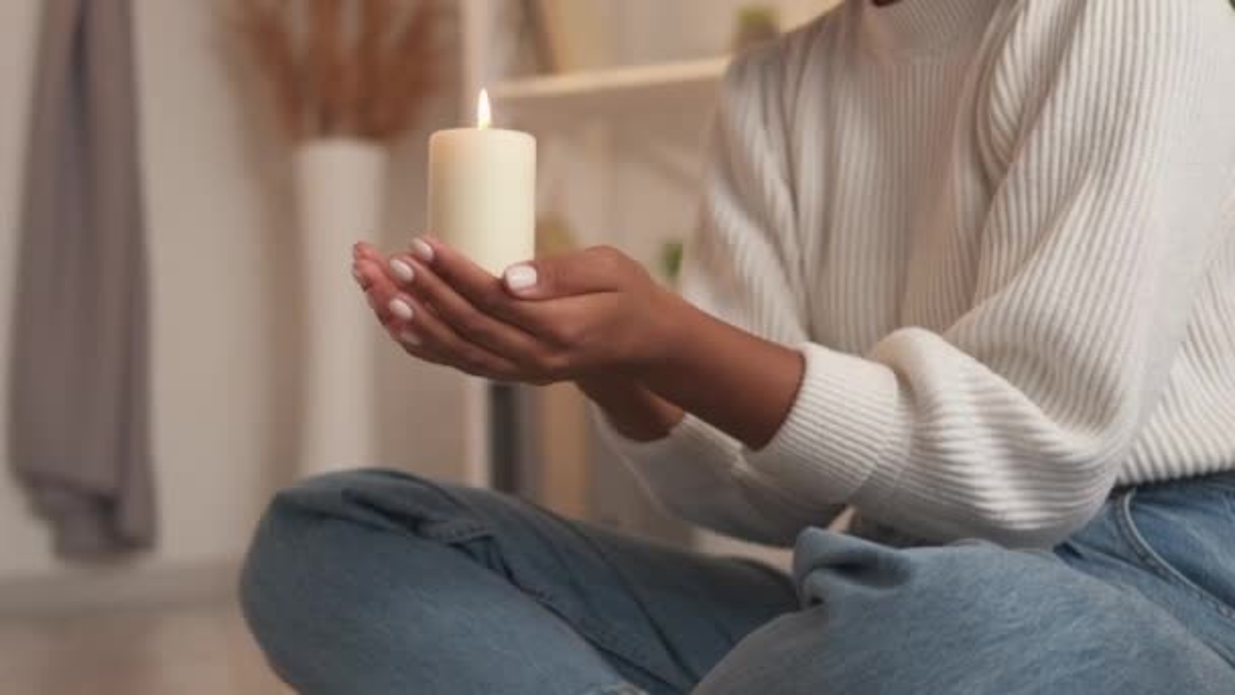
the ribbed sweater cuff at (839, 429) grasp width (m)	0.08
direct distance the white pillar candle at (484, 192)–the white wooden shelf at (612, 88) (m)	1.32
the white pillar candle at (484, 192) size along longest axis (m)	0.11
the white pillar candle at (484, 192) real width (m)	0.06
